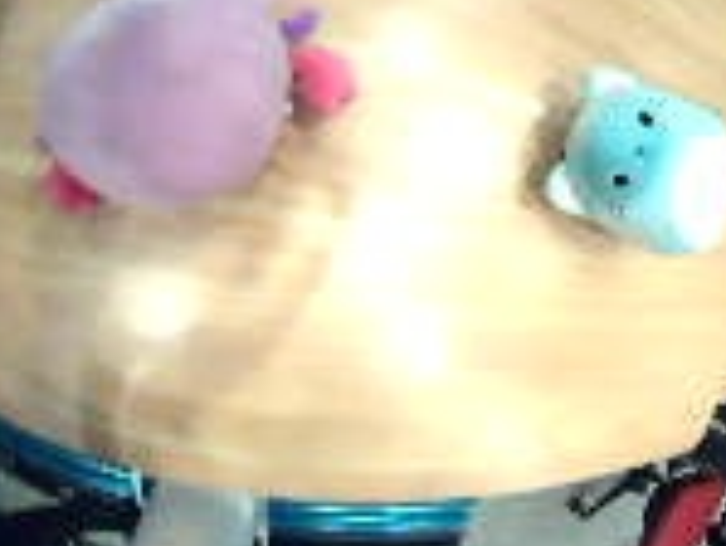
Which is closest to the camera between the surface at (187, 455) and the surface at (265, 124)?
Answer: The surface at (265, 124).
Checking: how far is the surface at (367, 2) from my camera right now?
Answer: 18.9cm.
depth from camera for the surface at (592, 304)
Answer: 25.2cm.
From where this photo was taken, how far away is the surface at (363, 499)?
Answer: 26.9cm.
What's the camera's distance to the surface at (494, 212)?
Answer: 22.7cm.
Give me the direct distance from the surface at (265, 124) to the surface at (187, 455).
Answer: 23.4cm.
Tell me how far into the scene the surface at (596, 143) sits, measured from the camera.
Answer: 17.2cm.
